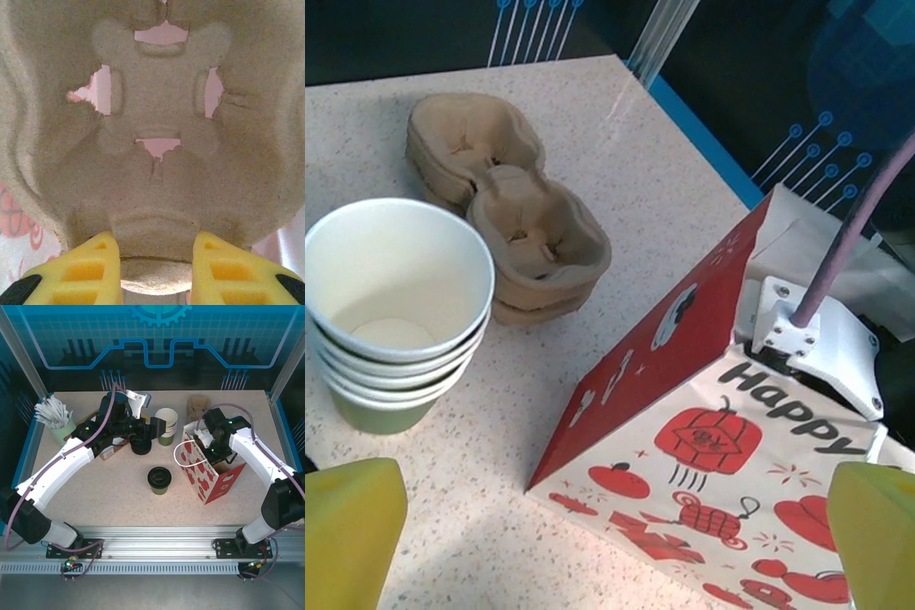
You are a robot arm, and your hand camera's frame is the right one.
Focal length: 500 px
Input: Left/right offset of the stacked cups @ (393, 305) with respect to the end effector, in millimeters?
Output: left: 142 mm
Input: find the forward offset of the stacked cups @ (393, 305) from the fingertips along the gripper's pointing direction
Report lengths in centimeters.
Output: 20.8 cm
